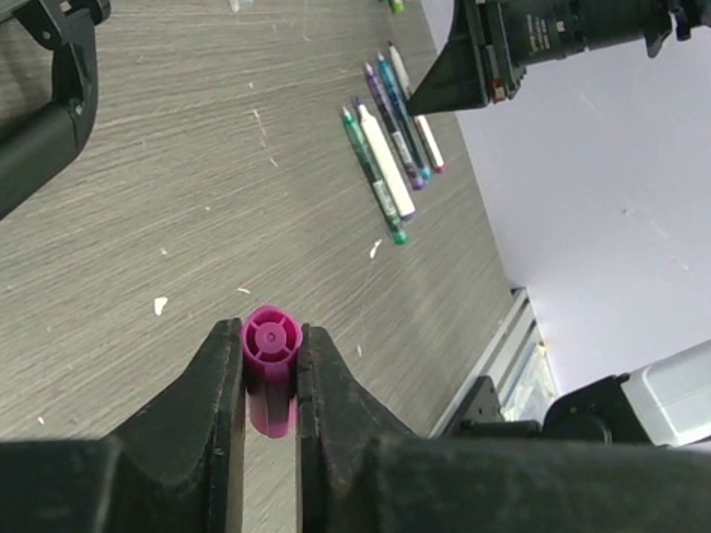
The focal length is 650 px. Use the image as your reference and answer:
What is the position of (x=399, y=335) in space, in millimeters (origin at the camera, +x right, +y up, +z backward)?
(33, -54, -519)

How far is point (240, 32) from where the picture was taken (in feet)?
1.35

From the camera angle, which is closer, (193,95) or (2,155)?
(2,155)

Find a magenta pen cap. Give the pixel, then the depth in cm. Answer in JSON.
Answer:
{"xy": [271, 347], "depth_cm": 12.6}

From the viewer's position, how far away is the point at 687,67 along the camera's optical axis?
67.2 centimetres

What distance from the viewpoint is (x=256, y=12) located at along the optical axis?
0.43 meters

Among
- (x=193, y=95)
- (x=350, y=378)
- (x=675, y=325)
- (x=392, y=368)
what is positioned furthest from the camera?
(x=675, y=325)

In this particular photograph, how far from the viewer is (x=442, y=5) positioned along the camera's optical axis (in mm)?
728

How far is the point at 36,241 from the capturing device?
0.26 m

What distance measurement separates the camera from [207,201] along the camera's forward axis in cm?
35.2

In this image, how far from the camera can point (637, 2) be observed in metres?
0.50

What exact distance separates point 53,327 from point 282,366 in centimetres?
17.0

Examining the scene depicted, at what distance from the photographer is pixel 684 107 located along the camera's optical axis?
0.69 m

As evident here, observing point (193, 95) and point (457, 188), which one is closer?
point (193, 95)

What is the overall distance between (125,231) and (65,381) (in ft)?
0.26

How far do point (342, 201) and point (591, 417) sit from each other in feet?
0.77

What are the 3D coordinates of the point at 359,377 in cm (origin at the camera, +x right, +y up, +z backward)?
(0.1, -7.6, -45.4)

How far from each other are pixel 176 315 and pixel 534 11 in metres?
0.39
